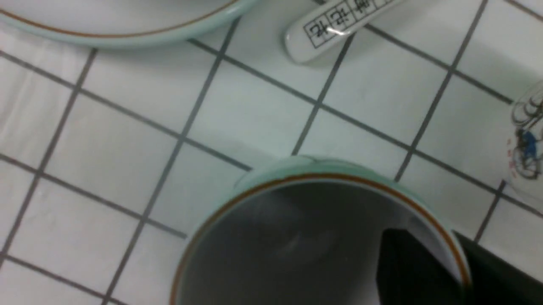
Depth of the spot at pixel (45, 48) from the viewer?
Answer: 16.1 centimetres.
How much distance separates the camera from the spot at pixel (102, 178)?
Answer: 16.6 centimetres.
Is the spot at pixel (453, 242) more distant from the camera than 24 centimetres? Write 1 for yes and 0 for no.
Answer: 0
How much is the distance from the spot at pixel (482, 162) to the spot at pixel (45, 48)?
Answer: 19.6 centimetres.
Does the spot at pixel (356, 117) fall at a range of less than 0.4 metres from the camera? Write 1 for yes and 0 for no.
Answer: 1
